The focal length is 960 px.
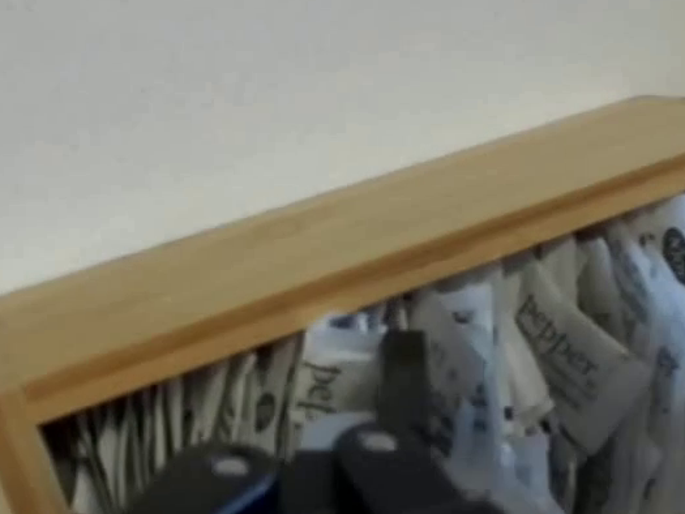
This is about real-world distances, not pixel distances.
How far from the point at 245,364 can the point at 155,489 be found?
0.054 metres

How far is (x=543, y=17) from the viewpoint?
0.240 m

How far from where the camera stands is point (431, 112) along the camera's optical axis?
23.3cm

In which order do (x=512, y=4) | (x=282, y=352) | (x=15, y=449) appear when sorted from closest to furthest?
(x=15, y=449), (x=282, y=352), (x=512, y=4)

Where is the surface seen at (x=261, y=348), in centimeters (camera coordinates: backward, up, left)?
(-16.9, -1.6, 1.4)

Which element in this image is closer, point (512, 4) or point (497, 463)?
point (497, 463)

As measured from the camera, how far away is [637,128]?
223 millimetres

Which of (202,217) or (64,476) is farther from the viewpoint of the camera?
(202,217)

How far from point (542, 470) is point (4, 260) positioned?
11.7 cm

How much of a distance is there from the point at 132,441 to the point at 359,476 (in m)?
0.057

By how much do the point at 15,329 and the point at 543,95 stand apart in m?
0.141

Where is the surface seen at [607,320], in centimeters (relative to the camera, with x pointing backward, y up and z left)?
(-18.6, -1.2, -5.2)

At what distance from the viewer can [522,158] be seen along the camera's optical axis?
218mm

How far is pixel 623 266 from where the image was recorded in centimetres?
18.6

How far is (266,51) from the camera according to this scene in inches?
8.44

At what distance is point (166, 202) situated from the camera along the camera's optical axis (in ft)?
0.698

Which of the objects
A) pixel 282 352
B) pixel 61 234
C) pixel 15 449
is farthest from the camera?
pixel 61 234

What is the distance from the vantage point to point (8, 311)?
0.189 metres

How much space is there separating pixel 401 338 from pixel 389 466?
43mm

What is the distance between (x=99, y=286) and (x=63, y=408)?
1.70 inches

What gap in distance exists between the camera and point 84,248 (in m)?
0.208

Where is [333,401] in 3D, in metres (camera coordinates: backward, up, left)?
(-0.169, -0.026, 0.002)

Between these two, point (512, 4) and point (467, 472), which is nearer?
point (467, 472)
